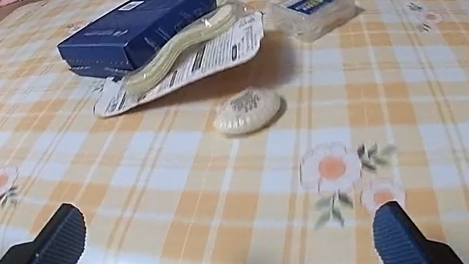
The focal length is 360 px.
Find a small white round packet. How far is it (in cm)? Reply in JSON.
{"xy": [248, 111], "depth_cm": 25.2}
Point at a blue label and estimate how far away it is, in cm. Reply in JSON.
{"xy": [313, 6], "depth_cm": 33.2}
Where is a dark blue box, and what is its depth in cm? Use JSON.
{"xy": [139, 26], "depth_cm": 33.2}
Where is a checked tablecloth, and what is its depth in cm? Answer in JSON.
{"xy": [434, 82], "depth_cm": 25.4}
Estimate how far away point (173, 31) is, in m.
0.33
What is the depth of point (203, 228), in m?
0.20
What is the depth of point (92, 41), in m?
0.33
